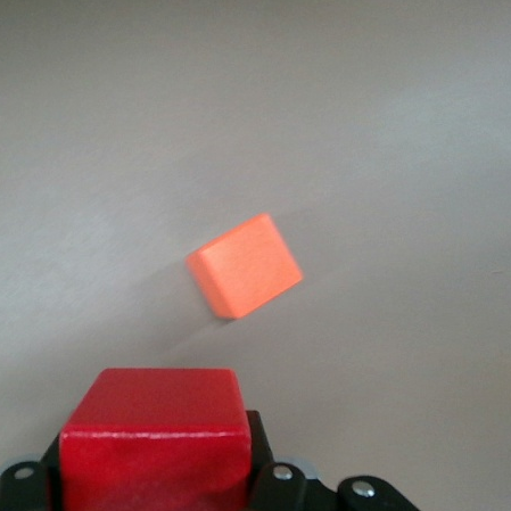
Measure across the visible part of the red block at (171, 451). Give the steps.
True size: about 5.0 cm
Opposite edges: (60, 451), (249, 451)
Size in pixels = 249 - 60 = 189 px
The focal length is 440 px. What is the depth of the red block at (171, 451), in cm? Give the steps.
Depth = focal length * true size / size in pixels = 440 * 5.0 / 189 = 11.6 cm
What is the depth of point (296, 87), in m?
0.345
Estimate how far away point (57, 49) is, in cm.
30.8
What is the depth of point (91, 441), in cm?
11.4
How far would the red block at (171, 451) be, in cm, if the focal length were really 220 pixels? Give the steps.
Depth = focal length * true size / size in pixels = 220 * 5.0 / 189 = 5.8 cm
